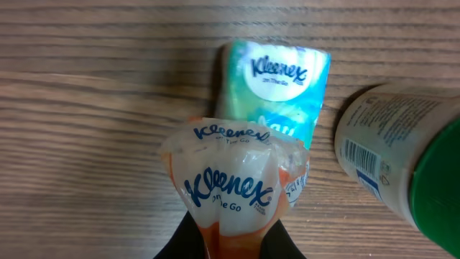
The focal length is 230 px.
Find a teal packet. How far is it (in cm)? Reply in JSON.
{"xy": [275, 74], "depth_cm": 10.9}
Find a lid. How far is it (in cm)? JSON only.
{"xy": [435, 188], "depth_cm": 8.4}
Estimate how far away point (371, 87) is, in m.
0.146
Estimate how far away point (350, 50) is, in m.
0.138
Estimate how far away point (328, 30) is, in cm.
13.4
